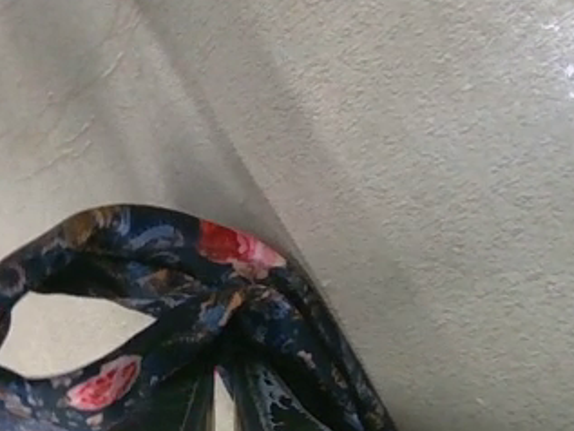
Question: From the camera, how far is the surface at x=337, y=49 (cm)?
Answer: About 12.6 cm from the camera.

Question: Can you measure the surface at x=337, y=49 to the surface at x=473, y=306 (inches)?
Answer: They're about 1.8 in apart.

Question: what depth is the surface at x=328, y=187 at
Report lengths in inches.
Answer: It's 5.3 in away.

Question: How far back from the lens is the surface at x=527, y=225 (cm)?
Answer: About 10.9 cm from the camera.

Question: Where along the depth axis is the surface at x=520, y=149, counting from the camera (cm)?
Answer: The depth is 10.7 cm.

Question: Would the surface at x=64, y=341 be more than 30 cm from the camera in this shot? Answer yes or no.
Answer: No

